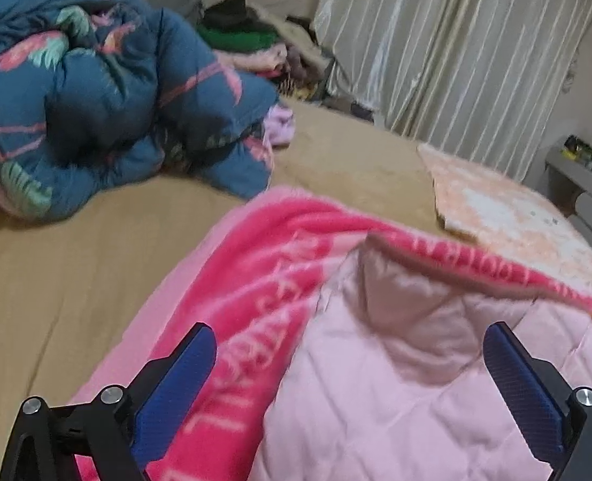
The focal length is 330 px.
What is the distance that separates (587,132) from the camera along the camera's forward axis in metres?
1.919

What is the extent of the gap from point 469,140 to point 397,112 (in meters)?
0.654

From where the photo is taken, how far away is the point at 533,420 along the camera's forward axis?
6.1 centimetres

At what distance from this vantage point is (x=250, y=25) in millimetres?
1587

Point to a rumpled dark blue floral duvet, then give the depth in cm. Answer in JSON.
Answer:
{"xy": [81, 94], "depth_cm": 42.2}

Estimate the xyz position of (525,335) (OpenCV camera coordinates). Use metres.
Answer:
(0.186, 0.080, 0.215)

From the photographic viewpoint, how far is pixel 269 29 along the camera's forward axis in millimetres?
1707

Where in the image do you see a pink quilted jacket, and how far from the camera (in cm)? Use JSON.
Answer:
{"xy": [402, 405], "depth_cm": 20.4}

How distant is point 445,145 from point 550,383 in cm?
269.8

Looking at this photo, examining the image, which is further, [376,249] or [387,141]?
[387,141]

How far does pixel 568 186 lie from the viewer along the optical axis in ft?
6.493

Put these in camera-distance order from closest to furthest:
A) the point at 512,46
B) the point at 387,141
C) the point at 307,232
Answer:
the point at 307,232 → the point at 387,141 → the point at 512,46

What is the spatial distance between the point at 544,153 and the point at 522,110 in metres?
0.463

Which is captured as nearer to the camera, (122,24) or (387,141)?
(122,24)

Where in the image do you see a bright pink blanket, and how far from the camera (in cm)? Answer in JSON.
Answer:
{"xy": [241, 282], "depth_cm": 41.0}

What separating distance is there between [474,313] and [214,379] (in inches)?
9.10

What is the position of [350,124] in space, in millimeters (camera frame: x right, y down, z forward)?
(225, -505, 1362)

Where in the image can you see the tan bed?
(28,282)

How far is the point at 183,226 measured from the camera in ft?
1.660

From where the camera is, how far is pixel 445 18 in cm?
185.6

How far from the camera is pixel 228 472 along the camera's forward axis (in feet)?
0.708
